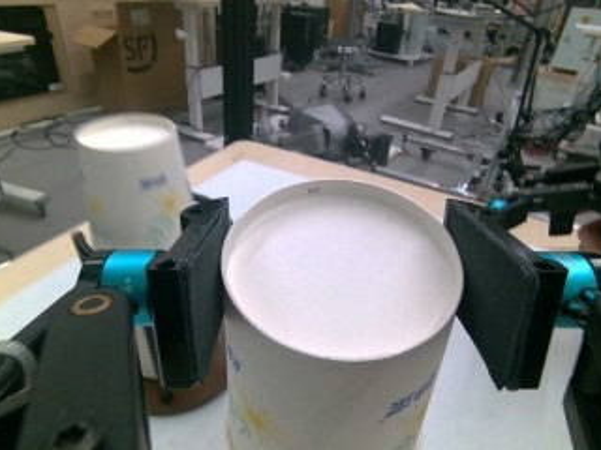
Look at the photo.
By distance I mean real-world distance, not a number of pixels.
Checking: how far is pixel (25, 96) from pixel (173, 165)?

~2.62 m

i need the depth for pixel (179, 336)

~0.08 m

What's the depth of pixel (51, 45) in this frame?

~2.31 m

Camera distance of pixel (38, 23)?

~2.21 m

If I'm looking through this camera, how far away is pixel (25, 96)?

~2.29 m

